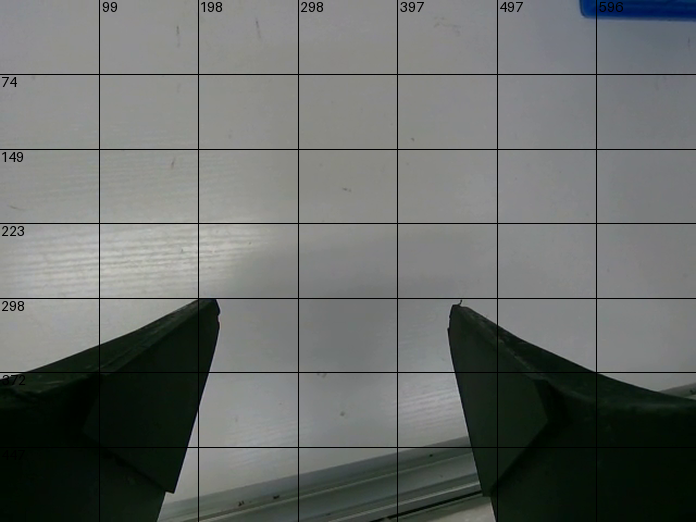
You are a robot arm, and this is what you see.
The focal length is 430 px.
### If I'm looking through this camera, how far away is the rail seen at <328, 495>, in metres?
Approximately 0.369 m.

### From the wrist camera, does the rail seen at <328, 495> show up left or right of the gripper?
Left.

